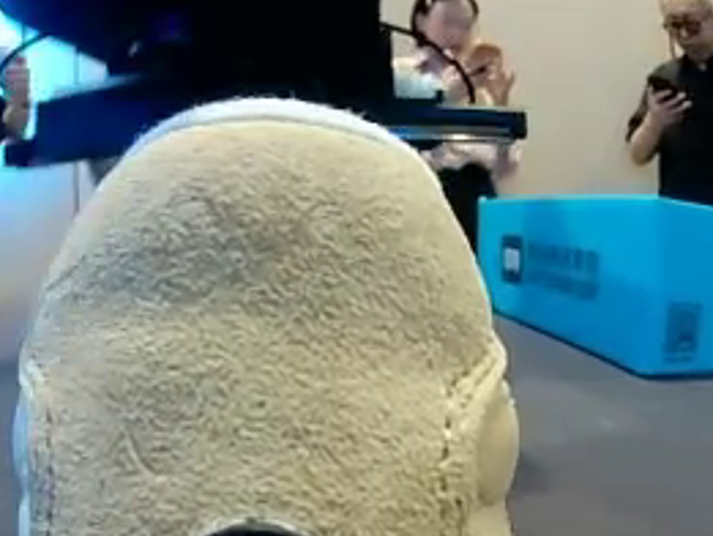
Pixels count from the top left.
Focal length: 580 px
(1) Compare the depth of the spot at pixel 610,310 and the spot at pixel 643,170; which is closer to the camera?
Solution: The closer one is the spot at pixel 610,310.
(2) What is the depth value of the spot at pixel 689,406 (cm)?
Solution: Somewhere near 34.5 cm.
(3) The spot at pixel 585,337 — depth (cm)?
Solution: It's about 50.3 cm away.
(4) I need the actual distance from the spot at pixel 643,170 to the spot at pixel 692,501, not the on-screen one. Measure in cm.
Solution: Roughly 202.6 cm in a straight line.
(5) The spot at pixel 31,378 vs the spot at pixel 629,1: is the first one nearer the camera?
Solution: Yes.
